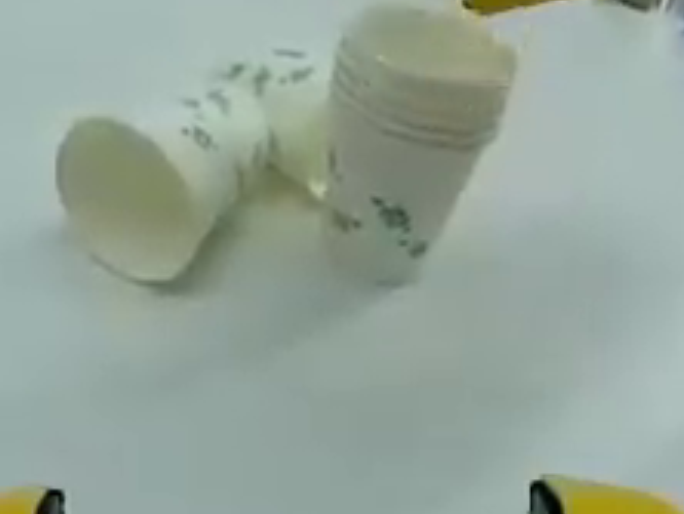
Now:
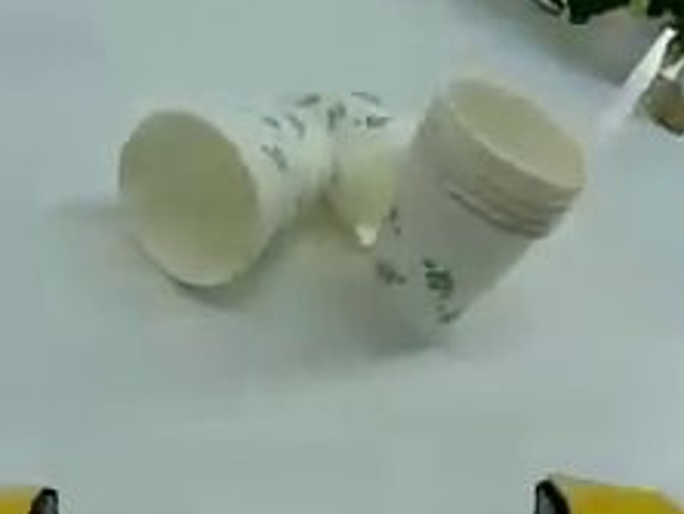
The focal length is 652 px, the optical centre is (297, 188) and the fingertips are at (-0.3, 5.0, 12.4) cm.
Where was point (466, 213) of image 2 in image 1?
[401, 142]
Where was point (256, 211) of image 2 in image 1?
[188, 195]
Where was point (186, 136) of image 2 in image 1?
[106, 141]
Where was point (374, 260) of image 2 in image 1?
[329, 211]
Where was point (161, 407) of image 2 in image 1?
[138, 406]
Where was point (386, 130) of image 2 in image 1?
[311, 81]
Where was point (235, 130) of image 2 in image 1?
[152, 122]
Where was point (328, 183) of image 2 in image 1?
[267, 147]
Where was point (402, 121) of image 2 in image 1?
[322, 67]
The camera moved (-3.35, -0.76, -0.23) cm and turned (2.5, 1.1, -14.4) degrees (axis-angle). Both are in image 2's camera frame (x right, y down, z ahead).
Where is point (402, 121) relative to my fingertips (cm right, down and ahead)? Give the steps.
Match in image 1: (322, 67)
Lens distortion: small
Corrected for the turn = (322, 67) rotated by (-2.5, -1.1, 14.4) degrees = (335, 104)
Parallax in x = 335 - 402 = -67 px
Pixels from centre = 335 - 297 = 38 px
Depth = (focal length * move right - pixels from centre * move ahead) / parallax = (652 * (-3.35) - 38 * (-0.23)) / (-67) = (-2184.2 - (-8.74)) / (-67) = -2175.46 / (-67) = 32.5 cm
Right of the camera = (x - centre x) * depth / focal length = (402 - 297) * 32.5 / 652 = 5.2 cm
Down from the camera = (y - centre y) * depth / focal length = (121 - 188) * 32.5 / 652 = -3.3 cm
From the fingertips = (right, down, depth) - fingertips = (5.2, -3.3, 32.5) - (-0.3, 5.0, 12.4) = (5.5, -8.3, 20.1) cm
Between the fingers? no
